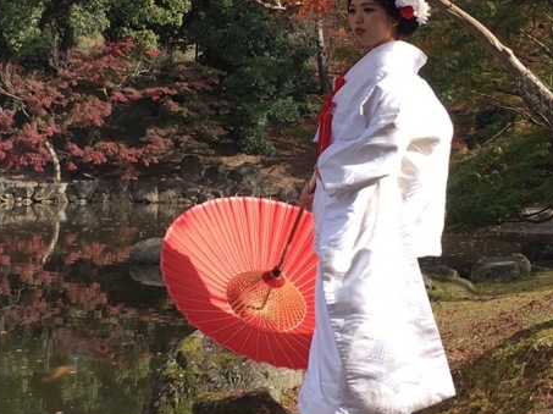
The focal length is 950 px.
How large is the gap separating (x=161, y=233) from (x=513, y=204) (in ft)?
19.5

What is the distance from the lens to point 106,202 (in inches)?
737

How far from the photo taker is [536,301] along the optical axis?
6558 millimetres

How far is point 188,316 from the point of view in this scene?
440cm

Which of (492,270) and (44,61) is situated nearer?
(492,270)

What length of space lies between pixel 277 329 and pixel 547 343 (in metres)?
1.15

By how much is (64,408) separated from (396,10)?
11.0 ft

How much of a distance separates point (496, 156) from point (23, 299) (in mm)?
5125

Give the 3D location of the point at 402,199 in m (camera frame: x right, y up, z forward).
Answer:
(0.45, 0.03, 3.49)

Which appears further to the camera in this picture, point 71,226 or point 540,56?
point 71,226

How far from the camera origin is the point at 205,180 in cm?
2059

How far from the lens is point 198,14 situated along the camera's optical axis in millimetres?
22004

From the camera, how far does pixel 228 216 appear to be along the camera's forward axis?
445 centimetres

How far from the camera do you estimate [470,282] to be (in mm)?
9162

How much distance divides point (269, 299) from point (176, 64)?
670 inches

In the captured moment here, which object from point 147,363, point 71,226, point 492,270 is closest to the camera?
point 147,363

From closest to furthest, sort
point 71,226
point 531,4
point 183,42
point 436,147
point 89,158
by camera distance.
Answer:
point 436,147 → point 531,4 → point 71,226 → point 89,158 → point 183,42

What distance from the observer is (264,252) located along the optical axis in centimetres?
448

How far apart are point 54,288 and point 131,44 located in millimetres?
11196

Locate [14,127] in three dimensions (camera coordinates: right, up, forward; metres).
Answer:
(-5.53, 1.66, 19.70)

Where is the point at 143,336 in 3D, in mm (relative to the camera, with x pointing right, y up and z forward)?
(-1059, -1028, 7602)

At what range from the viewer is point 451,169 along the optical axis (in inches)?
458

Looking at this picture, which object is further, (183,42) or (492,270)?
(183,42)
